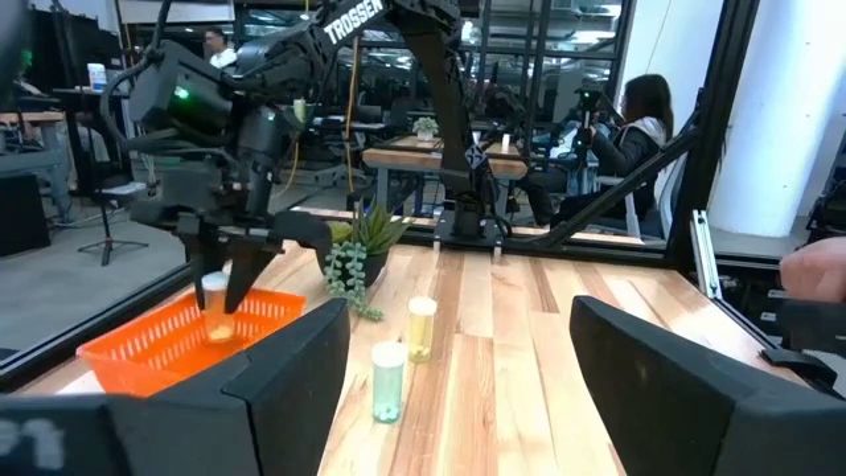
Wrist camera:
Q: Which word, left or right, makes 'the pill bottle near (216, 307) is not to the ___ of the gripper' true from the camera's view?
Options: right | left
A: right
Q: Suppose I mirror this picture across its vertical axis. Would the pill bottle near (216, 307) then appear on the right or left?
Options: right | left
A: right
